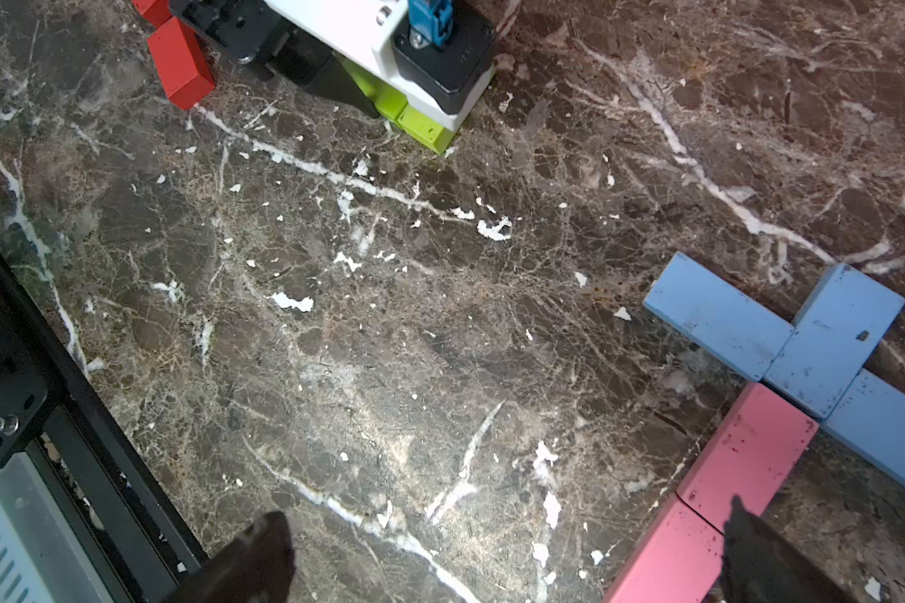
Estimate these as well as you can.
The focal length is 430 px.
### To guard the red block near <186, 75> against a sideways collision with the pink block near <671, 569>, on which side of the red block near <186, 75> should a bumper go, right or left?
right

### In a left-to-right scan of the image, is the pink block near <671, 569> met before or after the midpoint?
after

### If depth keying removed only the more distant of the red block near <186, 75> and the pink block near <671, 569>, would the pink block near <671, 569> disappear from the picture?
no

